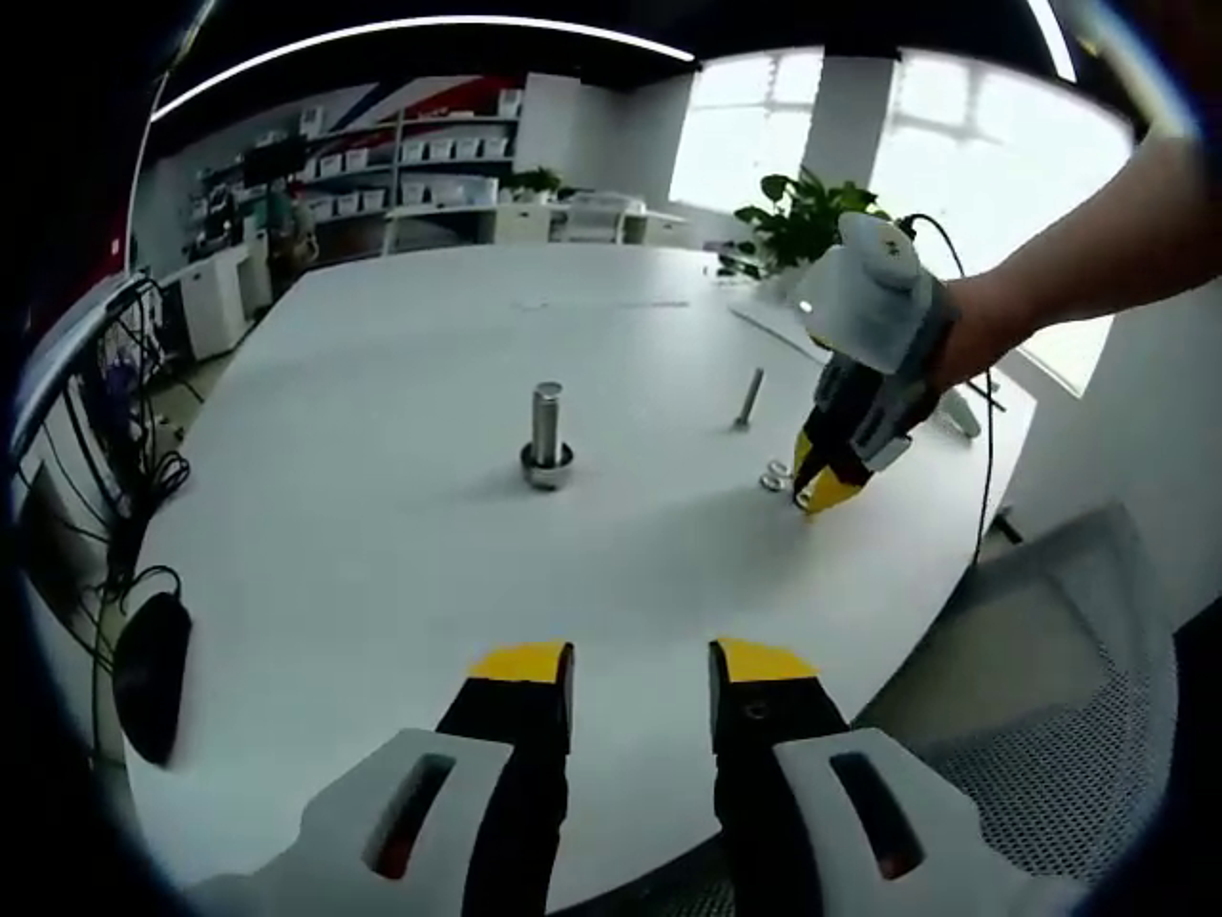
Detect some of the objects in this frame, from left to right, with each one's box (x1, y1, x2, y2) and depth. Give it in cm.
- white storage bin: [361, 189, 386, 212], 318.0 cm
- white storage bin: [401, 181, 426, 206], 338.6 cm
- white storage bin: [428, 139, 454, 160], 323.0 cm
- white storage bin: [483, 138, 508, 159], 350.3 cm
- white cabinet: [483, 204, 552, 245], 242.5 cm
- green potted plant: [502, 166, 563, 203], 261.2 cm
- green potted plant: [718, 168, 892, 296], 79.6 cm

